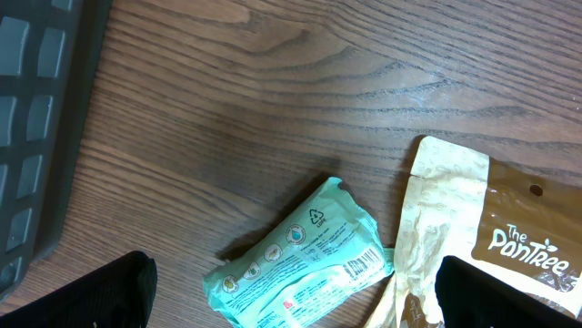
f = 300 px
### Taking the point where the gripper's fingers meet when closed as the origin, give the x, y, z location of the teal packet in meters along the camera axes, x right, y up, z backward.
[0.018, -0.028, -0.098]

